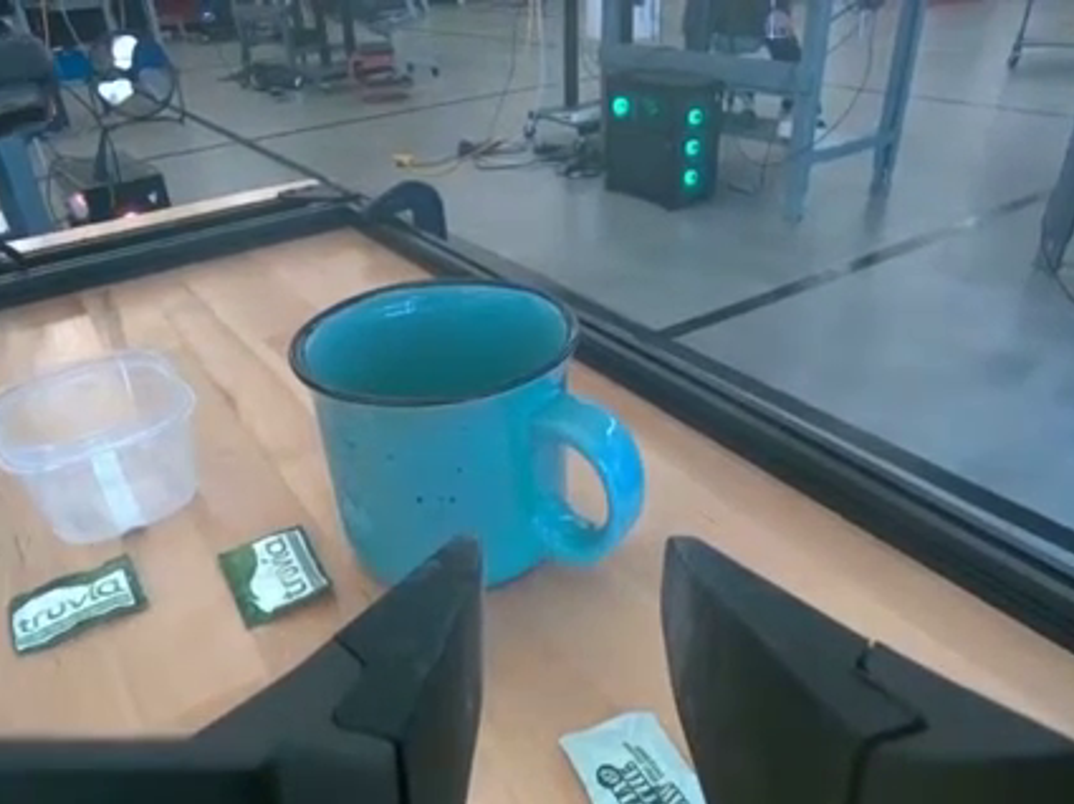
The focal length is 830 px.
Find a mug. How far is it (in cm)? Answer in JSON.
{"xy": [428, 362], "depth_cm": 37.4}
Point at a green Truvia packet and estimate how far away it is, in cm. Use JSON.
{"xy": [84, 597], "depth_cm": 34.3}
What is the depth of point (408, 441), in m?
0.295
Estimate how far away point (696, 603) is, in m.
0.090
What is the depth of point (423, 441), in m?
0.294
